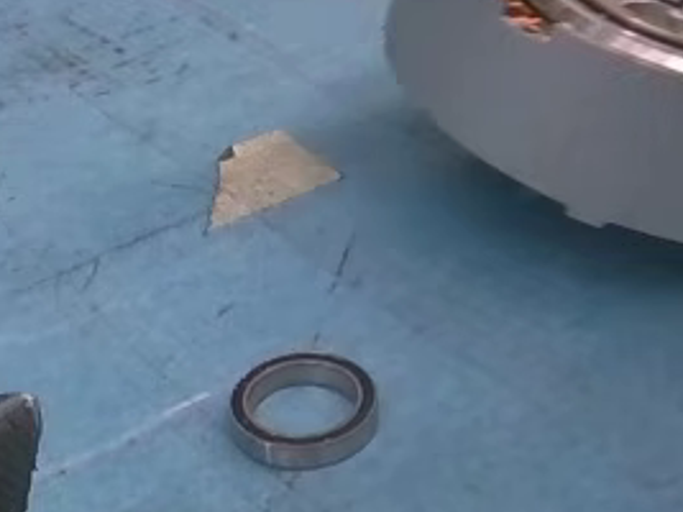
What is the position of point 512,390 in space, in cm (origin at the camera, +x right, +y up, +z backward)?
(2.4, -1.9, -14.1)

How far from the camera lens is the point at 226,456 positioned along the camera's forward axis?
0.131 meters

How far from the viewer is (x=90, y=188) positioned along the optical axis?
0.622 ft

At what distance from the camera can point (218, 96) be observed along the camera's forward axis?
0.220m

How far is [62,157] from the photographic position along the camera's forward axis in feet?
0.653

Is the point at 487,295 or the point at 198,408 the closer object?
the point at 198,408

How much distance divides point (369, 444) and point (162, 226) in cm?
6.5

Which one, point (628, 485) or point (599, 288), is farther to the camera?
point (599, 288)

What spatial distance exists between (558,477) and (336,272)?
0.177 ft

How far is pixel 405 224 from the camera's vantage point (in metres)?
0.178

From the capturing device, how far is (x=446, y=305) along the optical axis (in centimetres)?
15.8

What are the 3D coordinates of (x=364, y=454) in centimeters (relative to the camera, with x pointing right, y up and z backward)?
(0.3, -2.6, -13.1)

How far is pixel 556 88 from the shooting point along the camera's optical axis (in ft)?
0.485

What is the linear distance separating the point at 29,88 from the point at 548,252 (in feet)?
0.403

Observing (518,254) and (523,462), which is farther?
(518,254)

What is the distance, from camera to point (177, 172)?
0.635ft

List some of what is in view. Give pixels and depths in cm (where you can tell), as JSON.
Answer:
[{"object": "small paper scrap", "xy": [267, 175], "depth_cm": 19.2}, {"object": "tiny loose washer ring", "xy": [305, 408]}]
